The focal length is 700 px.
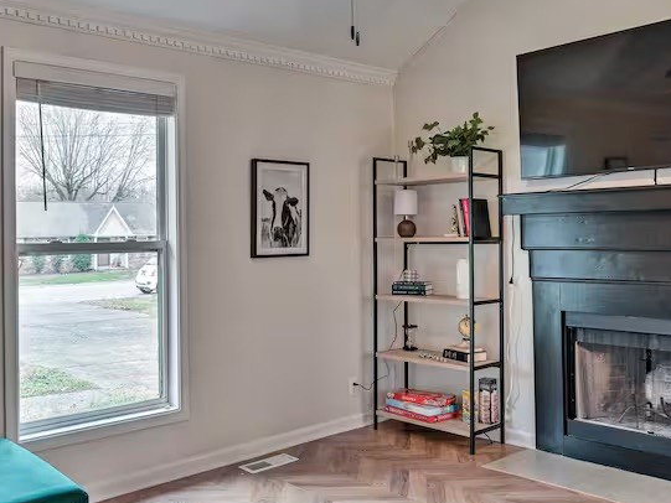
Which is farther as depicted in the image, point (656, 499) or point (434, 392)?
point (434, 392)

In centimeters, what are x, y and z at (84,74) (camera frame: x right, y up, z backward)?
(-126, 89, -354)

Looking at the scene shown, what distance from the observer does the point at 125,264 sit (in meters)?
3.76

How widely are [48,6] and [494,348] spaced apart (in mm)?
3166

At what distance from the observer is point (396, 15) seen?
4401mm

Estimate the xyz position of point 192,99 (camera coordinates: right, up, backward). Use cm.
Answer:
(-80, 85, -395)

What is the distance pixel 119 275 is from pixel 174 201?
50 centimetres

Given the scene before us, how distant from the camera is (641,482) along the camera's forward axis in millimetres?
3688

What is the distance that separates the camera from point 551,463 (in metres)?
3.99

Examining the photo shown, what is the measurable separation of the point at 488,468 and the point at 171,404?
183 cm

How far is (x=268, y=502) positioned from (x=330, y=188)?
6.76ft

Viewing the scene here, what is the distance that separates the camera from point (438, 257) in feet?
15.8

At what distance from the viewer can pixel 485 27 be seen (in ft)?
14.6

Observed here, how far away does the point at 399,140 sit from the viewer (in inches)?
199

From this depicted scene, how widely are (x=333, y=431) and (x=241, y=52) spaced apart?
2504mm

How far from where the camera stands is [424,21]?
180 inches

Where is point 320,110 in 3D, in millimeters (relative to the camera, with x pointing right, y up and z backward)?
(-95, 922, -4600)

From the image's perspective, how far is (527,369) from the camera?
4.27 meters

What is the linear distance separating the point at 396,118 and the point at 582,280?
1.86 m

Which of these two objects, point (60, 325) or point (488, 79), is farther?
point (488, 79)

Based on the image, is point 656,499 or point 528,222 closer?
point 656,499
